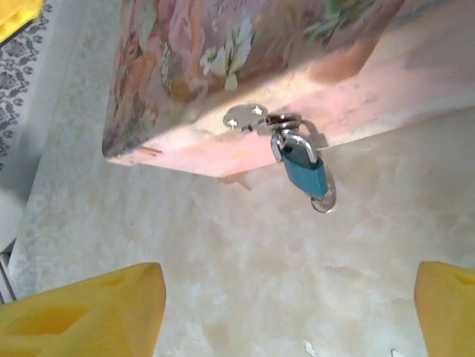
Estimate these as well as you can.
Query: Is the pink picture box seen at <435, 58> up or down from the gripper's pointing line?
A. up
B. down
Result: A
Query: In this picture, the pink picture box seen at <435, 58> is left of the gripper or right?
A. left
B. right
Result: B
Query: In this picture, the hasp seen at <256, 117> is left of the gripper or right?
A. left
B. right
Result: A
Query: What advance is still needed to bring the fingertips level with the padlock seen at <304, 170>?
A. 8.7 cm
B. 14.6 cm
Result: A
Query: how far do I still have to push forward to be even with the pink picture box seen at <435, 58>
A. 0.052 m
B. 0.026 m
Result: A
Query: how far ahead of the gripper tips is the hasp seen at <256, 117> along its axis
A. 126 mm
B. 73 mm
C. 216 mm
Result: B
